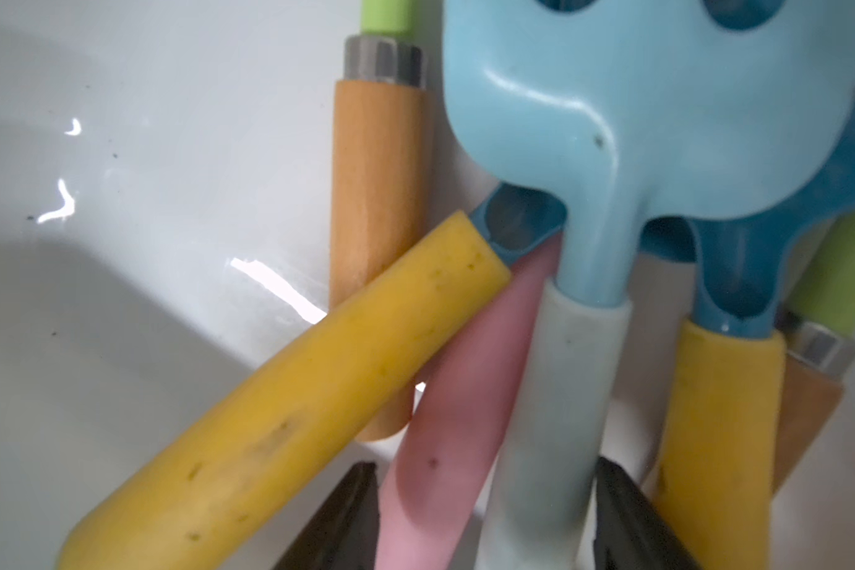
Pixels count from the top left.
If I want the jaws centered on the pink handle at (431, 487) vertically in the wrist view, how far up or down do I go?
0.6 centimetres down
Before grasping the yellow handle at (171, 523), should you move the gripper right?
A. Yes
B. No
B. No
how much to nudge the hand left or right for the pink handle at (431, 487)
1.3 centimetres left
